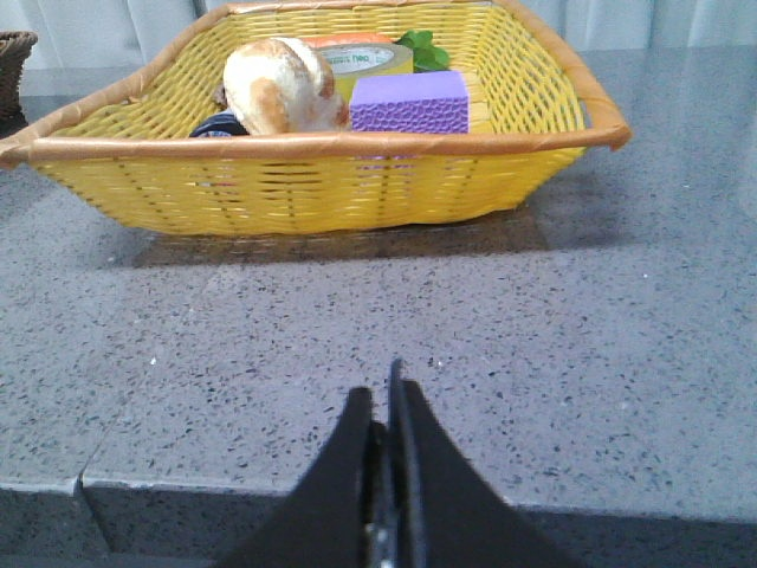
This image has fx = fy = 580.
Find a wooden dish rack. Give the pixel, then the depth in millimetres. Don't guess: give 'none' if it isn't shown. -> none
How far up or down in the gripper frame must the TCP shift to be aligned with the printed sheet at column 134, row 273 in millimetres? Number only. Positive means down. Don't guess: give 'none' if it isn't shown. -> none
Give the pixel coordinates of a purple block. Don't guess: give 'none' if it isn't shown. -> column 411, row 103
How far from the camera would you say the yellow basket at column 309, row 191 is in millimetres? Number only. Don't guess: give 'none' if it isn't shown. -> 281
